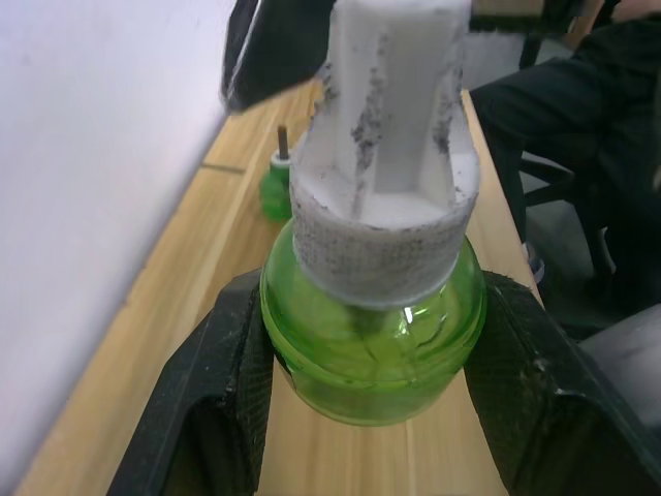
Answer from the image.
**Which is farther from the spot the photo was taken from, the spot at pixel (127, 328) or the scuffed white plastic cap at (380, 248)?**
The spot at pixel (127, 328) is further.

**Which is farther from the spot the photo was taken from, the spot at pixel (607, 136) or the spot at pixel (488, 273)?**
The spot at pixel (607, 136) is further.

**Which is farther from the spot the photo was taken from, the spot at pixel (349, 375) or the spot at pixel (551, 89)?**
The spot at pixel (551, 89) is further.

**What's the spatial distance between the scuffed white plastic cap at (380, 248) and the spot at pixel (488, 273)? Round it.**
About 4 centimetres, straight-line.

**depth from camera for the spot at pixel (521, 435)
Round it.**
6 centimetres or so.

